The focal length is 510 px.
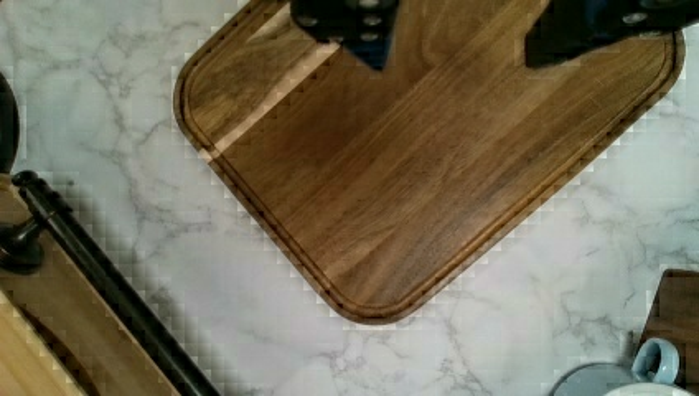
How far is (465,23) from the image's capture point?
1.499ft

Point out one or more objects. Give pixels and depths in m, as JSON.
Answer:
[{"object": "long black bar handle", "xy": [106, 286], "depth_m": 0.392}, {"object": "marble desk", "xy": [106, 106], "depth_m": 0.497}, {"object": "dark wooden tray", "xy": [412, 180], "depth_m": 0.450}]

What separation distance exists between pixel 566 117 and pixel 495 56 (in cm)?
8.2

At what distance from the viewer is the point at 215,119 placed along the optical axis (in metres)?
0.476

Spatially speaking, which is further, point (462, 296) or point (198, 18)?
point (198, 18)

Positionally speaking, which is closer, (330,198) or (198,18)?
(330,198)

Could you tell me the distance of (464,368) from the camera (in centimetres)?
44.8

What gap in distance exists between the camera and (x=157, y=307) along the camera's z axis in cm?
47.9

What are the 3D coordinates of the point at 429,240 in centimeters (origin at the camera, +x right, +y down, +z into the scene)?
(6.3, 4.2, 44.5)

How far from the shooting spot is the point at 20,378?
0.351 m

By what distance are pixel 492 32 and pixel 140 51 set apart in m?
0.333

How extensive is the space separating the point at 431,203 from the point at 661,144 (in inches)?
8.18

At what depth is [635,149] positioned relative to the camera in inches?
17.59

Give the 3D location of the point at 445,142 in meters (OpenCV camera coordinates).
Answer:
(0.079, -0.044, 0.450)

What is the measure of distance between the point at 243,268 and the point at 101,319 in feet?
0.409

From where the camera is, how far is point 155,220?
485 mm

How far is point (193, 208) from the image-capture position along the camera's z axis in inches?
18.98
